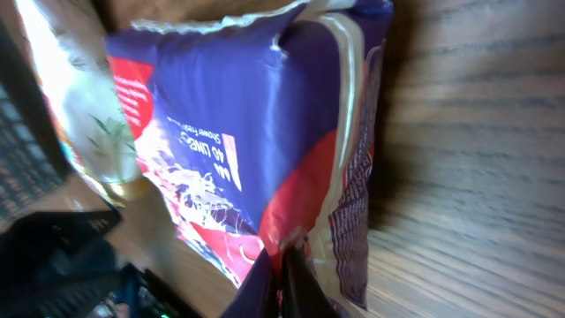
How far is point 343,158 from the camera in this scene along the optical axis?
3.55 inches

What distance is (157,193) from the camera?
34.0 centimetres

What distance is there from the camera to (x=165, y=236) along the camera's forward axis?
0.401 meters

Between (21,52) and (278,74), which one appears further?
(21,52)

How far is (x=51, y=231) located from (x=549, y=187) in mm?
352

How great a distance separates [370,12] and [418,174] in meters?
0.065

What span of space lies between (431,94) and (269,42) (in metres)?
0.064

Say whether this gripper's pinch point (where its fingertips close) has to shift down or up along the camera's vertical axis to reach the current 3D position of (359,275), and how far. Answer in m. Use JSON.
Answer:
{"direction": "down", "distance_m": 0.019}

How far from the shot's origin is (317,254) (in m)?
0.100

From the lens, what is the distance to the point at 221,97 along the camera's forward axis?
86mm

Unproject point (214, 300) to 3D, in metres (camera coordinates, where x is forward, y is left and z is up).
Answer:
(0.393, 0.091, -0.197)

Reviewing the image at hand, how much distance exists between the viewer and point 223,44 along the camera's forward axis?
0.081 meters

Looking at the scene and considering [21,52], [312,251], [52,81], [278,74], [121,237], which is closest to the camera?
[278,74]

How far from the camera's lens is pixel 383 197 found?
0.134 m

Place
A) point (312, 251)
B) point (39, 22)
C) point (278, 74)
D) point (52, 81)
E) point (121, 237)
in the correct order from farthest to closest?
1. point (121, 237)
2. point (52, 81)
3. point (39, 22)
4. point (312, 251)
5. point (278, 74)

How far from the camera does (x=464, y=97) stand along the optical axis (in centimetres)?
9.4

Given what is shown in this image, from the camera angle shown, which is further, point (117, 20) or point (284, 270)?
point (117, 20)

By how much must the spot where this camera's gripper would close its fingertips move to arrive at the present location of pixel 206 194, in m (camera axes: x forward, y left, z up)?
(0.029, 0.032, 0.019)

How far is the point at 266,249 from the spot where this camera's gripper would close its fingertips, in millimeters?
13

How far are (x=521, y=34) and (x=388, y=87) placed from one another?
0.040 m

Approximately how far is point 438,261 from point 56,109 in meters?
0.284

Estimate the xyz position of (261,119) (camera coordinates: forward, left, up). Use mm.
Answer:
(75, 5, 10)

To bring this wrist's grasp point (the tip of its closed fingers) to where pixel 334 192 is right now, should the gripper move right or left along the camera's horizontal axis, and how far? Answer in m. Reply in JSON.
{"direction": "right", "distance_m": 0.018}

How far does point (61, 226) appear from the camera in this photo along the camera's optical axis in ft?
0.888

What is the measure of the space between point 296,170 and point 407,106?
5.8 centimetres

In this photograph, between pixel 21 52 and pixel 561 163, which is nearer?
pixel 561 163

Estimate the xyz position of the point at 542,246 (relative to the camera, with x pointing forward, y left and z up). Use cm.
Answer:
(10.0, -9.2, -3.1)
